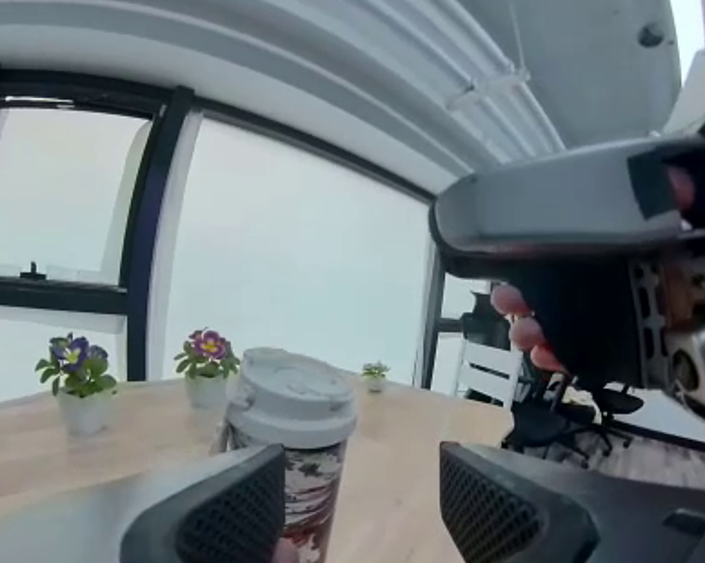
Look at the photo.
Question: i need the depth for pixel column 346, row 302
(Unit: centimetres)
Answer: Approximately 153.2 centimetres.

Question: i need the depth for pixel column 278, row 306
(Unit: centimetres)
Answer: Approximately 132.5 centimetres.

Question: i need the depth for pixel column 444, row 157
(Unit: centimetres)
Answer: Approximately 151.0 centimetres.

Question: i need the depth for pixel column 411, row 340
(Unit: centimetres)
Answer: Approximately 181.4 centimetres.

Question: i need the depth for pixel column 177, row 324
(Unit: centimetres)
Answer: Approximately 106.9 centimetres.

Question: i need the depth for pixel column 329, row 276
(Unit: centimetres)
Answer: Approximately 147.8 centimetres.

